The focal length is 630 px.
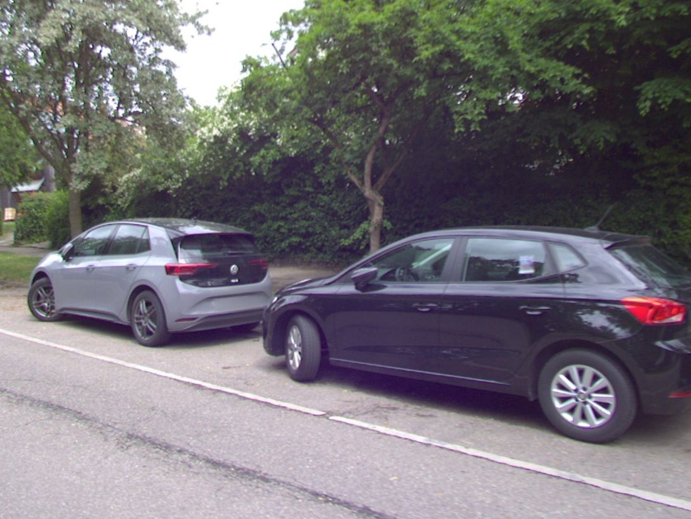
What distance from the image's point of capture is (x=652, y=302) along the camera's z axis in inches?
167

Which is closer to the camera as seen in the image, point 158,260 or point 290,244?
point 158,260

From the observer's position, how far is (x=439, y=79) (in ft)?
29.4

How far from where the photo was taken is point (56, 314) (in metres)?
9.65

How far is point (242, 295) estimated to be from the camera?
782 cm

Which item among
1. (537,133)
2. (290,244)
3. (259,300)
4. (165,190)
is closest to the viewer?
(259,300)

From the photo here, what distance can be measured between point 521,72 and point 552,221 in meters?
3.52

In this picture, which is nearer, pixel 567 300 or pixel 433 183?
pixel 567 300

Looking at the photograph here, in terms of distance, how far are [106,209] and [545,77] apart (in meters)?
15.5

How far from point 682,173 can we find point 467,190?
139 inches

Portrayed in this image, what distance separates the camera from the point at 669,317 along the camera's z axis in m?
4.36

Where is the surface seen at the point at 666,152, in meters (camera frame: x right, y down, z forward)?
(5.03, -1.67, 10.43)

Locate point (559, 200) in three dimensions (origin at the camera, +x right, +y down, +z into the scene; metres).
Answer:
(3.73, -1.02, 11.46)

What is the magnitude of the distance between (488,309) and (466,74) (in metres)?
4.91

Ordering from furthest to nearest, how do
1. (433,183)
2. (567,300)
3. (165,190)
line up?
(165,190) > (433,183) > (567,300)

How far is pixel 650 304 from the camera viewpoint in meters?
4.28

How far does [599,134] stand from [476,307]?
534 cm

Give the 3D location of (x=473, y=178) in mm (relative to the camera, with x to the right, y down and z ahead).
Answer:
(2488, -1553, 12633)

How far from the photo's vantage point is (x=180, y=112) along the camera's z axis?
13.2 meters

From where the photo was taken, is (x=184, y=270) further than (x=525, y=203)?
No

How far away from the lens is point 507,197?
39.1ft

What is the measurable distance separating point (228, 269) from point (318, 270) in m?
6.94

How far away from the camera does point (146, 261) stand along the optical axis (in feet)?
25.1
